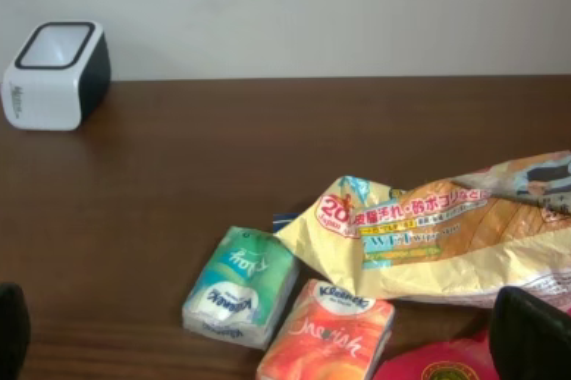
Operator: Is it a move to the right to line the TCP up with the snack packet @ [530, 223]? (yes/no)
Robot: yes
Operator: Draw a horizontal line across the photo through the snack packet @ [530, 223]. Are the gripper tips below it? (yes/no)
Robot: yes
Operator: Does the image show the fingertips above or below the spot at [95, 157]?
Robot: below
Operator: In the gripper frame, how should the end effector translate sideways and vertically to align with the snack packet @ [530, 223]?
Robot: right 12.5 centimeters, then down 5.7 centimeters
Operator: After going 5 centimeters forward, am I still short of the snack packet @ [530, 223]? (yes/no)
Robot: yes
